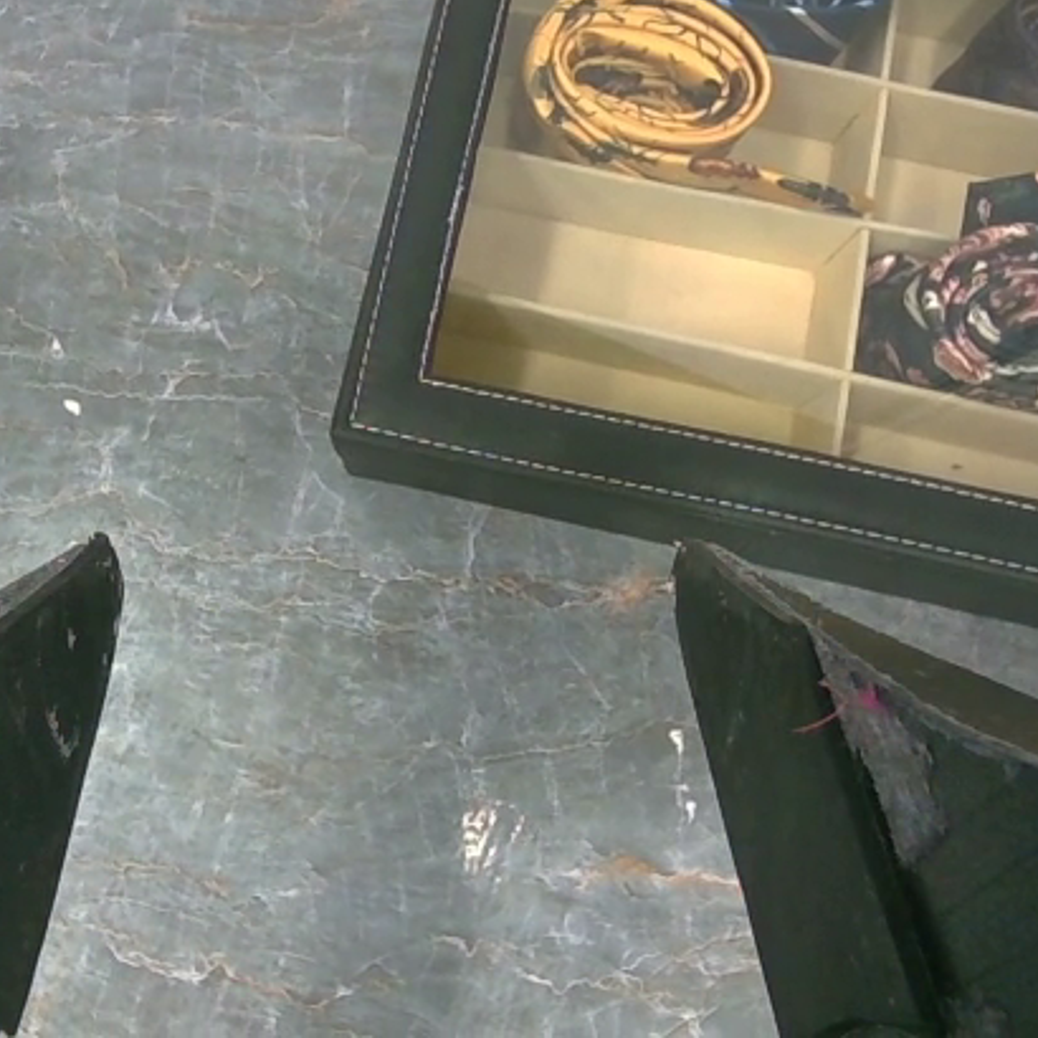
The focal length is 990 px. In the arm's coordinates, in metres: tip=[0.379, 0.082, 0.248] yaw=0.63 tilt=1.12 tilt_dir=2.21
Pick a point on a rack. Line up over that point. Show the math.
Rack: pixel (634, 297)
Where the gripper would land: (410, 646)
Gap right in the image ≈ 0.085 m
Gap up in the image ≈ 0.123 m
Image right, in the arm's axes = (cos(yaw), sin(yaw)) = (cos(0.63), sin(0.63)) = (0.808, 0.589)
Image up, in the arm's axes = (-sin(yaw), cos(yaw)) = (-0.589, 0.808)
Move = gap right * image right + gap up * image up = 0.085 * (0.808, 0.589) + 0.123 * (-0.589, 0.808) = (-0.004, 0.149) m
Target = tip + move = (0.379, 0.082) + (-0.004, 0.149) = (0.375, 0.231) m
Distance to move = sqrt((-0.004)^2 + 0.149^2) = 0.149 m
Lined up already (within 0.02 m)? 0.149 >= 0.02, so no
